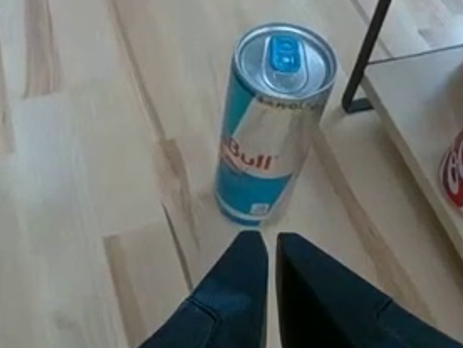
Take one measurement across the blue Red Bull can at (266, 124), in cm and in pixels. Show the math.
True size ~ 4.7 cm
Edge pixels: (223, 115), (310, 134)
Apparent size = sqrt((310 - 223)**2 + (134 - 115)**2) = 89 px
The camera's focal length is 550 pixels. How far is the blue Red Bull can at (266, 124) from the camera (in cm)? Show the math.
Depth = focal length * true size / apparent size = 550 * 4.7 / 89 = 29.0 cm
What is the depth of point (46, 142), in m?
0.389
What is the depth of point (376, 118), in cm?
42.8
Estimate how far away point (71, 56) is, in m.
0.435
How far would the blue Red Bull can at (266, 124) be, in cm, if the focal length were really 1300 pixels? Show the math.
Depth = focal length * true size / apparent size = 1300 * 4.7 / 89 = 68.7 cm
